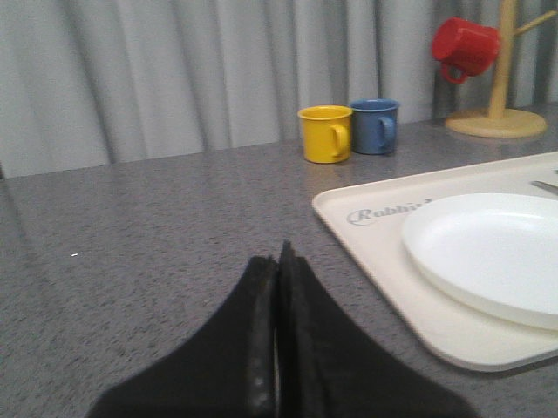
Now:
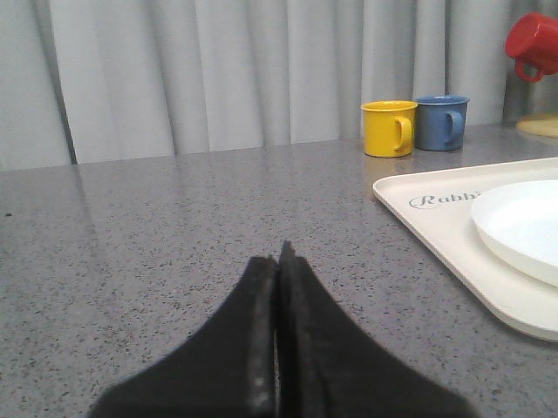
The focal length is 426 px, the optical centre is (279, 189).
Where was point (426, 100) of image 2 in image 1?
[360, 105]
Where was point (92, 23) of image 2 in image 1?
[9, 28]
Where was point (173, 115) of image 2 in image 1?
[106, 123]
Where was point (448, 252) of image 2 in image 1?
[384, 274]
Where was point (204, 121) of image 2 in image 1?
[140, 128]
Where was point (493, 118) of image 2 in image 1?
[424, 116]
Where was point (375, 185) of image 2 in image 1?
[315, 201]
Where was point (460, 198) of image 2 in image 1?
[394, 211]
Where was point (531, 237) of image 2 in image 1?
[457, 255]
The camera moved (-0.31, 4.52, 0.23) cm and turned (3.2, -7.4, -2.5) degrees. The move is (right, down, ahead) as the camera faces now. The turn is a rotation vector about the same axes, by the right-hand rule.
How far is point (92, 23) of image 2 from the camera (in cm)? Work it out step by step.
Same point in image 1: (9, 28)
Lens distortion: small
With the camera's turn undone = (9, 28) rotated by (-3.2, 7.4, 2.5) degrees = (91, 55)
Parallax in y = 55 - 23 = 32 px
Pixels from centre = 55 - 189 = -134 px
Depth = (focal length * move down - pixels from centre * move ahead) / parallax = (426 * 4.52 - (-134) * 0.23) / 32 = (1925.52 - (-30.82)) / 32 = 1956.34 / 32 = 61.1 cm
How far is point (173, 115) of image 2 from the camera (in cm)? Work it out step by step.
Same point in image 1: (106, 123)
Lens distortion: small
With the camera's turn undone = (106, 123) rotated by (-3.2, 7.4, 2.5) degrees = (171, 143)
Parallax in y = 143 - 115 = 28 px
Pixels from centre = 143 - 189 = -46 px
Depth = (focal length * move down - pixels from centre * move ahead) / parallax = (426 * 4.52 - (-46) * 0.23) / 28 = (1925.52 - (-10.58)) / 28 = 1936.1 / 28 = 69.1 cm
